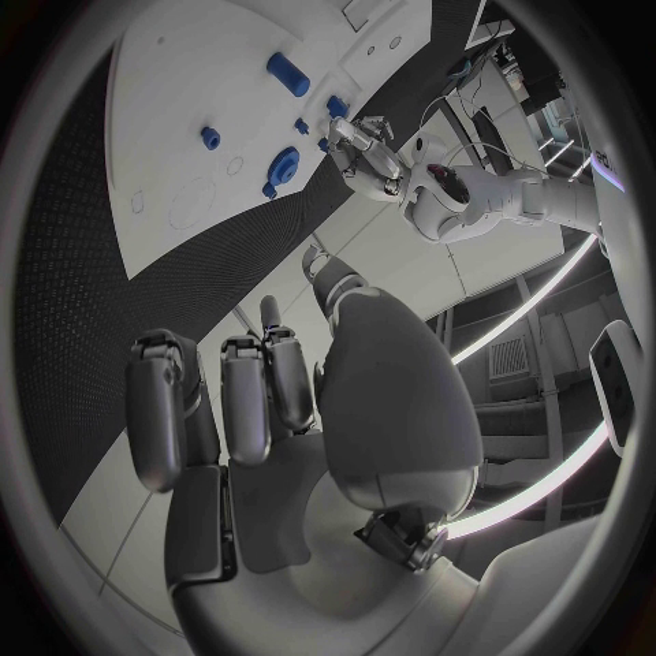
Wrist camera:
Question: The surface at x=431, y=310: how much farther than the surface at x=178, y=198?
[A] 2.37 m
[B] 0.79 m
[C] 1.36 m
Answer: C

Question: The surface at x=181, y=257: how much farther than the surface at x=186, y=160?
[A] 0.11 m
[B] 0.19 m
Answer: A

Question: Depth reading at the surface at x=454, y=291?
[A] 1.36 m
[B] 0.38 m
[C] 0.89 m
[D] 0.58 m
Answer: A

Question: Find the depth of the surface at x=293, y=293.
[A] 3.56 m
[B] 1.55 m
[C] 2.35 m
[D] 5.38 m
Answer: B

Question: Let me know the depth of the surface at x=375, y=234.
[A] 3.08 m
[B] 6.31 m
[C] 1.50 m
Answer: C

